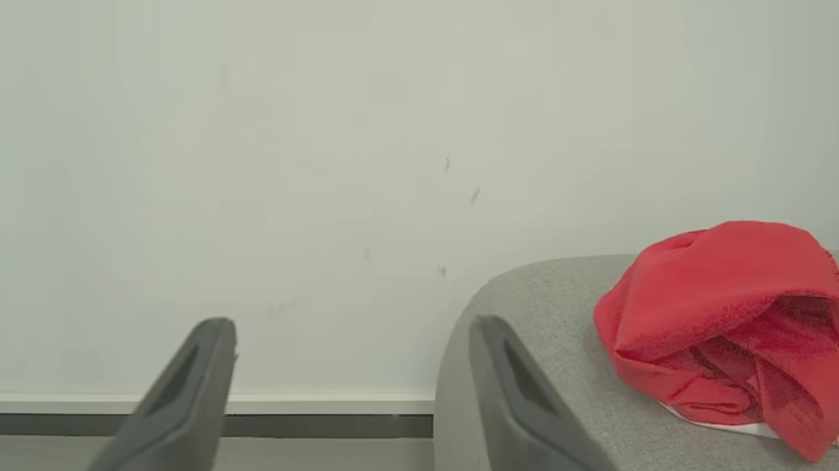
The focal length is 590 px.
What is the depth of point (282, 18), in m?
0.57
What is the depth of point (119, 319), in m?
0.74
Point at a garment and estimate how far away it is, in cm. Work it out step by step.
Location: (759, 326)
Endpoints: (756, 435), (818, 243)
Apparent span = sqrt((818 - 756)**2 + (435 - 243)**2) = 202 px
True span ~ 10.9 cm
Distance = focal length * true span / apparent span = 590 * 10.9 / 202 = 31.8 cm
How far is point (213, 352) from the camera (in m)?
0.11
